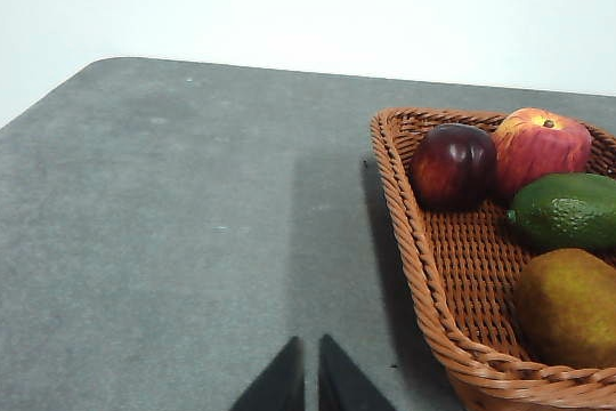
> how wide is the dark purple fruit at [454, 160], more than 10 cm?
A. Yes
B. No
B. No
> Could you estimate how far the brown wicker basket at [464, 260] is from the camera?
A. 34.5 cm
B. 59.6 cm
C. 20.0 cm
A. 34.5 cm
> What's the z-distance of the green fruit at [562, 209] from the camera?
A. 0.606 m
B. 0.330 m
B. 0.330 m
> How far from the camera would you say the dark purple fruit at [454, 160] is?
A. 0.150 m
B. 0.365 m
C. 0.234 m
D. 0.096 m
B. 0.365 m
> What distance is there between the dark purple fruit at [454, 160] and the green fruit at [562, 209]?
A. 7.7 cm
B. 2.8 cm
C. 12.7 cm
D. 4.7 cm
A. 7.7 cm
